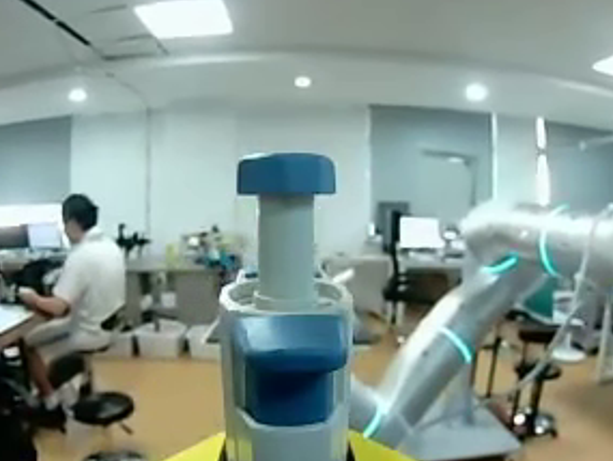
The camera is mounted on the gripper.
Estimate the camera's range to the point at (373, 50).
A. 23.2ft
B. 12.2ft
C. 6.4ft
B.
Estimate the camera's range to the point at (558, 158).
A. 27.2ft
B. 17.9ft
B.
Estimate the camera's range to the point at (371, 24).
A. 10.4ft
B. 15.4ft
A.
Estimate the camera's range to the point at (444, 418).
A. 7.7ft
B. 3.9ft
A.
